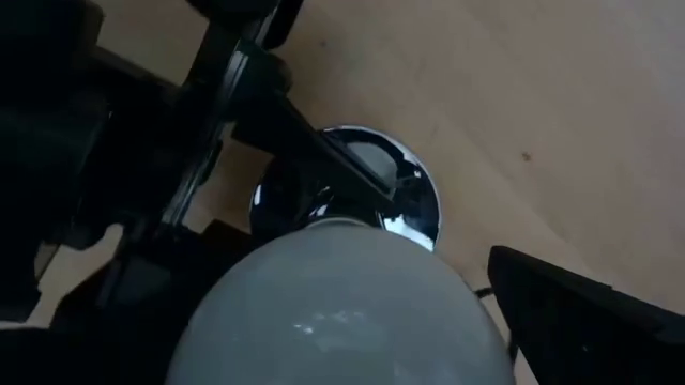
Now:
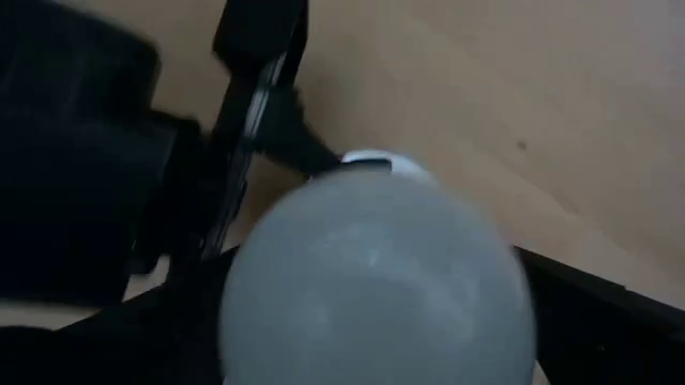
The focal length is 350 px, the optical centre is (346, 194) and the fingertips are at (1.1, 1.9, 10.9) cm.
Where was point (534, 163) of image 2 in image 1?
[533, 178]
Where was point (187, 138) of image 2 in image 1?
[145, 101]
